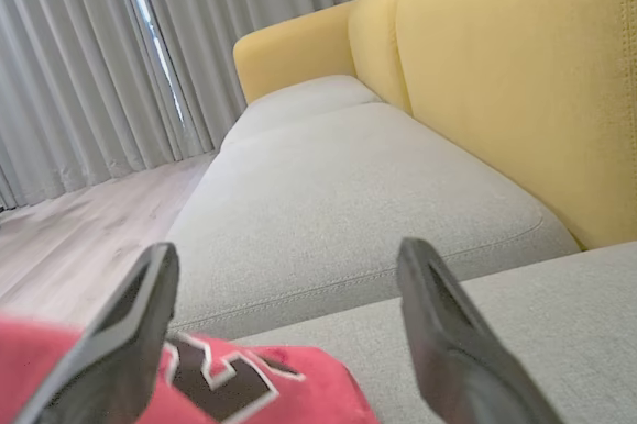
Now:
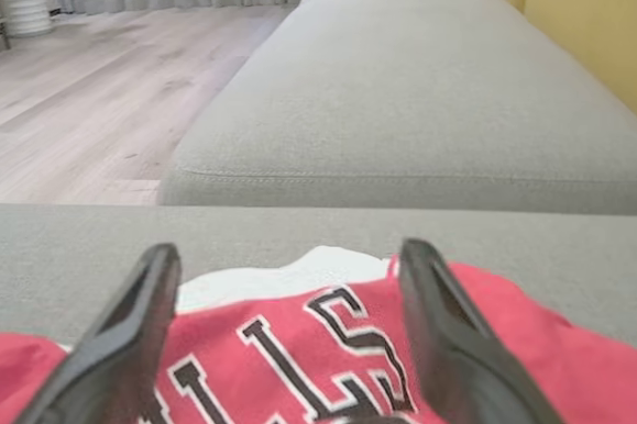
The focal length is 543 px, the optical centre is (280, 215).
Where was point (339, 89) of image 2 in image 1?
[256, 223]
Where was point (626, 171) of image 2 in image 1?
[507, 230]
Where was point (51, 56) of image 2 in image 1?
[0, 253]
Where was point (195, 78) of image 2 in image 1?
[142, 239]
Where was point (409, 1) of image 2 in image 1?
[310, 128]
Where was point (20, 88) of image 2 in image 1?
out of view
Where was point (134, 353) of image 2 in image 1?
on the gripper
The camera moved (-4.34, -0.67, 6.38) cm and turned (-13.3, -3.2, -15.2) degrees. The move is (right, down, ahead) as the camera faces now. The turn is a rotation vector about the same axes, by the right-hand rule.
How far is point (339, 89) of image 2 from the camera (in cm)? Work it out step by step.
Same point in image 1: (256, 223)
Lens distortion: small
Corrected for the turn = (256, 223) rotated by (13.3, 3.2, 15.2) degrees = (302, 94)
Parallax in x = 302 - 339 = -37 px
Pixels from centre = 302 - 280 = 22 px
Depth = (focal length × move right - pixels from centre × move ahead) / parallax = (543 × (-4.34) - 22 × 6.38) / (-37) = (-2356.62 - 140.36) / (-37) = -2496.98 / (-37) = 67.5 cm
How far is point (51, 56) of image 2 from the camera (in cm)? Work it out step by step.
Same point in image 1: (0, 253)
Lens distortion: small
Corrected for the turn = (0, 253) rotated by (13.3, 3.2, 15.2) degrees = (47, 57)
Parallax in x = 47 - 51 = -4 px, too small to triangulate
Estimated depth ≈ 263.3 cm
